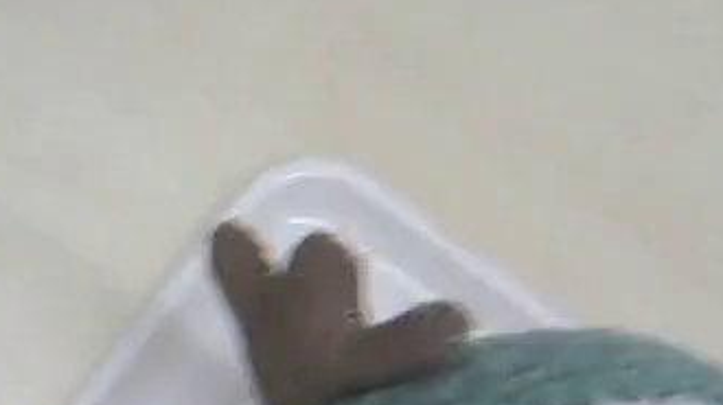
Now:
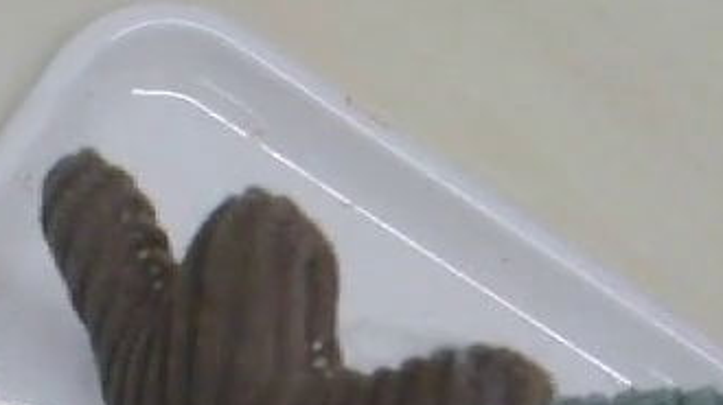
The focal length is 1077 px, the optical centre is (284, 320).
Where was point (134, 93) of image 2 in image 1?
[289, 221]
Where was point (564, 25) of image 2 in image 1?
[616, 181]
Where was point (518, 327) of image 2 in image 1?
hidden
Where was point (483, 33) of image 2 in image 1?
[551, 186]
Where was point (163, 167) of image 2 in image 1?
hidden
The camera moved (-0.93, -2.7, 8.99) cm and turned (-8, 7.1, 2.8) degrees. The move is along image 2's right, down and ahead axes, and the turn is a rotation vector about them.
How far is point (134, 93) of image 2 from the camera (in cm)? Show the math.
Same point in image 1: (289, 221)
Lens distortion: small
With the camera's turn undone = (289, 221) rotated by (8, -7.1, -2.8) degrees = (145, 68)
Shift in y = 68 − 93 = -25 px
Pixels from centre = 68 − 320 = -252 px
Depth = (focal length × move down − pixels from centre × move ahead) / shift = (1077 × (-2.7) − (-252) × 8.99) / (-25) = (-2907.9 − (-2265.48)) / (-25) = -642.42 / (-25) = 25.7 cm
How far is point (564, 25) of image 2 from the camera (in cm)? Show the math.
Same point in image 1: (616, 181)
Lens distortion: small
With the camera's turn undone = (616, 181) rotated by (8, -7.1, -2.8) degrees = (471, 18)
Shift in x = 471 − 564 = -93 px
Pixels from centre = 471 − 284 = 187 px
Depth = (focal length × move right − pixels from centre × move ahead) / shift = (1077 × (-0.93) − 187 × 8.99) / (-93) = (-1001.61 − 1681.13) / (-93) = -2682.74 / (-93) = 28.8 cm
